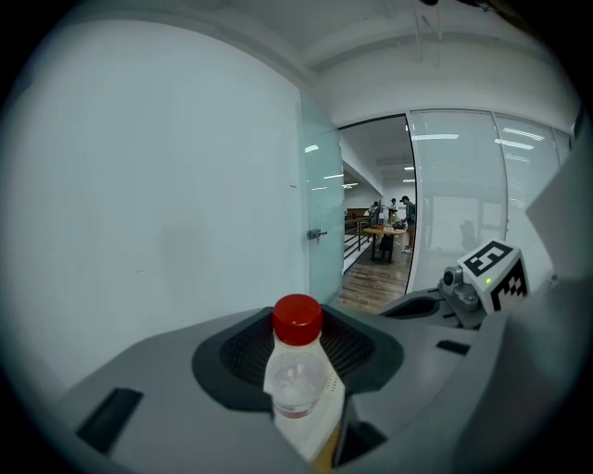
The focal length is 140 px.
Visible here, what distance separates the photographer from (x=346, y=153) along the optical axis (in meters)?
2.338

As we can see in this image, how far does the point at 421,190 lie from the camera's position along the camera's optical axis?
3.819 ft

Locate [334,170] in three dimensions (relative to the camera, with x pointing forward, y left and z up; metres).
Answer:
(1.534, -0.460, 0.795)

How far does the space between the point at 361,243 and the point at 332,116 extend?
149.63 inches

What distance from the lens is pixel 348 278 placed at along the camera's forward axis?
238.1cm

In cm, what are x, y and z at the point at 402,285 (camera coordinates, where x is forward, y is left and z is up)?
(191.6, -175.4, -79.1)

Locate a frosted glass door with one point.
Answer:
[320, 232]

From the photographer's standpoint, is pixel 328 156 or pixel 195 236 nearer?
pixel 195 236

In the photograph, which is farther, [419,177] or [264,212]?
[419,177]

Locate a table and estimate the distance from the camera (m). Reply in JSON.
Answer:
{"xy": [381, 231], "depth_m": 2.698}

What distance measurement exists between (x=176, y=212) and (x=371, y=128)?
251.0 centimetres

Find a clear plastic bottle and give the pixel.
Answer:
[298, 371]

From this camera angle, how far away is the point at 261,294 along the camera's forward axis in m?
0.925

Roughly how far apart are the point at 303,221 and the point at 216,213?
74.5cm

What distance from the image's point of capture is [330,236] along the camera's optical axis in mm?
1510

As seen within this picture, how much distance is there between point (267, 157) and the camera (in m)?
0.871

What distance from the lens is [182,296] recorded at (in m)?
0.532

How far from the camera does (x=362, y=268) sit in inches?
107.37

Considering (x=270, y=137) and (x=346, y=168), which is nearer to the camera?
(x=270, y=137)

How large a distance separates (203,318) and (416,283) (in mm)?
2038
